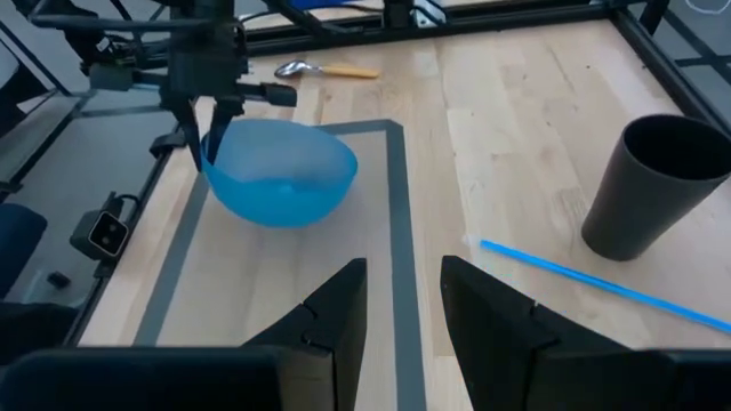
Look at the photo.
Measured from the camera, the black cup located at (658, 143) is 319 mm away.
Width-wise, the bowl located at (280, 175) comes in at 164 mm.
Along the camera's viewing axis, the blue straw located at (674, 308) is 329 mm out.
